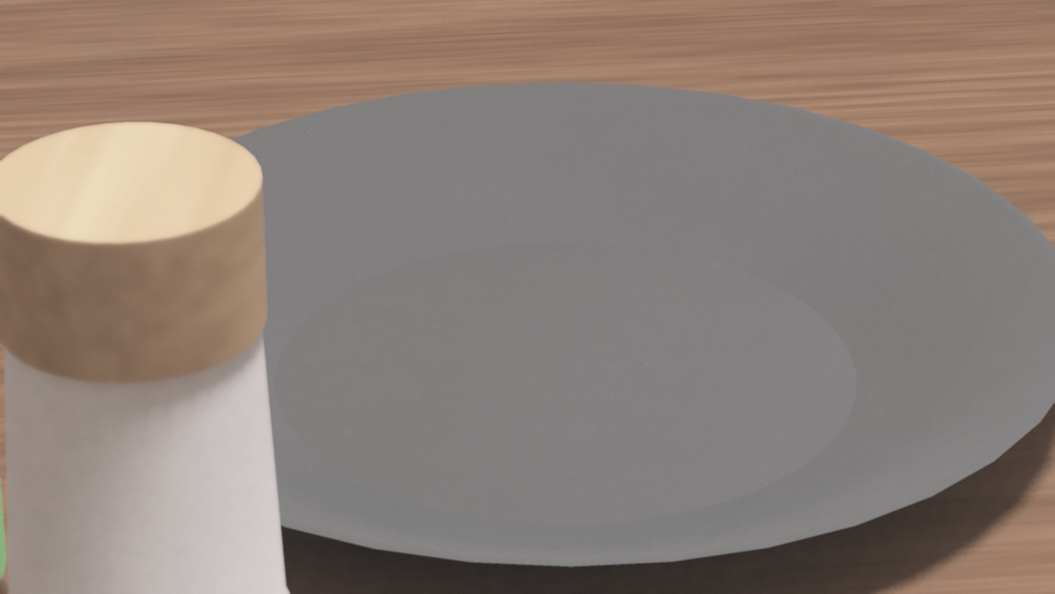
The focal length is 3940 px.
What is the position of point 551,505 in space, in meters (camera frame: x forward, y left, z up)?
(0.811, -0.005, -0.043)

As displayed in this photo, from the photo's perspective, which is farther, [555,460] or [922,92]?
[922,92]

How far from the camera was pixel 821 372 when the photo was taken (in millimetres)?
861

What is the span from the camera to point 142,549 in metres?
0.43

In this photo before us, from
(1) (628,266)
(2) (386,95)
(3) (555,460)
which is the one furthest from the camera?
(2) (386,95)

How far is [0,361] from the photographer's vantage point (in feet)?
2.87

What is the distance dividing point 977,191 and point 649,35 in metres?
0.16

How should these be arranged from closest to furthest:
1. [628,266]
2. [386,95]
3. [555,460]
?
1. [555,460]
2. [628,266]
3. [386,95]

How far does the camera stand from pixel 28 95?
1.00 metres

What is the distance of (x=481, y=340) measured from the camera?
0.88 m

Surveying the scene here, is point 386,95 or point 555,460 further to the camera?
point 386,95

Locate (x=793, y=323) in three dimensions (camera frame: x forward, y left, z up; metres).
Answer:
(0.882, -0.060, -0.006)

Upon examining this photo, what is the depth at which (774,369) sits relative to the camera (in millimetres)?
863

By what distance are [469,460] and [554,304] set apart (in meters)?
0.07

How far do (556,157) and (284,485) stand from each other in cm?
16.1

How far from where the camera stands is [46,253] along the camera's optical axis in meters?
0.42

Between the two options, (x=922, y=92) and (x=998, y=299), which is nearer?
(x=998, y=299)

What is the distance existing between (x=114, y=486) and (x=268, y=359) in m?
0.44

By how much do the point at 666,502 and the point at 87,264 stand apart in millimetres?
404

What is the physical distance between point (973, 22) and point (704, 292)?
0.18 m

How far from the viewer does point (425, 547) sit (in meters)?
0.76

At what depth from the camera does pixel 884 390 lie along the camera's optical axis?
85.0cm

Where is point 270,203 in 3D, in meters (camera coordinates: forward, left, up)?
(0.910, 0.059, 0.022)
